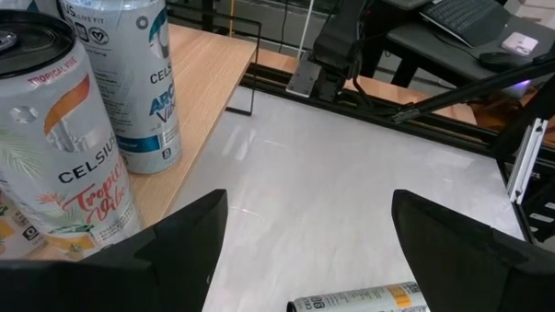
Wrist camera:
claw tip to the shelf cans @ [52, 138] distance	11.1 centimeters
